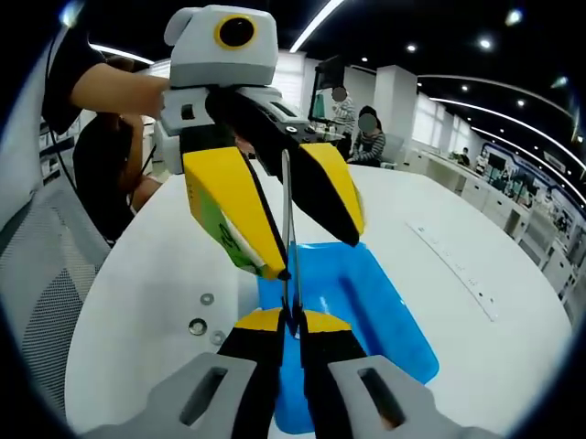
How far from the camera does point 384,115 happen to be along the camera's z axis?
3.324m

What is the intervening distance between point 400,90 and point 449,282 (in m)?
4.406

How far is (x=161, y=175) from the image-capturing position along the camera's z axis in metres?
2.558

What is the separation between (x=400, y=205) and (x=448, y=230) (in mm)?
151

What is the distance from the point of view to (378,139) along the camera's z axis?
1799 mm

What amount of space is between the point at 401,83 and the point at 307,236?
4473 mm

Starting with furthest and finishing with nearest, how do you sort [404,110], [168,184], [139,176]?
[404,110], [139,176], [168,184]

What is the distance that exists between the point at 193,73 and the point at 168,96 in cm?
2.2

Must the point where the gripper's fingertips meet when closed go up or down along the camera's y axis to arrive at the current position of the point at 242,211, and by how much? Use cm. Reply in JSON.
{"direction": "up", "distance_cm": 6.5}

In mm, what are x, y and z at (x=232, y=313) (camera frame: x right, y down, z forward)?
(-63, 92, 176)

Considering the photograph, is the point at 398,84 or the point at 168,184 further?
the point at 398,84

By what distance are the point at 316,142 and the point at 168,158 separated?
71 millimetres

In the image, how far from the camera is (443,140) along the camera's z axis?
13.507 feet

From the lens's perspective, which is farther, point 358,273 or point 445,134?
point 445,134

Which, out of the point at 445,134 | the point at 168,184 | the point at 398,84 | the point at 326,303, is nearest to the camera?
the point at 326,303

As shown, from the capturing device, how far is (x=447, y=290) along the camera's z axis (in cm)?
21.3

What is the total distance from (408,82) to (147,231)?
4816mm

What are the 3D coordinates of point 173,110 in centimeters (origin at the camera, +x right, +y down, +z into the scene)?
(-6.2, -5.8, 7.3)

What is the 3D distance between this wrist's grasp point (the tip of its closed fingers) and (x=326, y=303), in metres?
0.083

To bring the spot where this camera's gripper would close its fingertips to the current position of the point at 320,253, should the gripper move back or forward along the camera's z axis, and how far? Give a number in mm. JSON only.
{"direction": "forward", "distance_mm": 81}

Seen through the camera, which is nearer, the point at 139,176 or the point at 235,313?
the point at 235,313

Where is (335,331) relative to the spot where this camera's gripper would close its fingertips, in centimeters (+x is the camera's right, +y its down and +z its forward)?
(1.6, -0.9, -4.4)

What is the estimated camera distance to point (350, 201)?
8.1 cm

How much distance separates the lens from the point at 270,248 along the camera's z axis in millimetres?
60

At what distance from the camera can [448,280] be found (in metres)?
0.232

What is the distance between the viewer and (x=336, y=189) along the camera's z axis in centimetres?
8.0

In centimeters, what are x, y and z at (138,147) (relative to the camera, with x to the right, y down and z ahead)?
(-55.9, -27.2, 48.9)
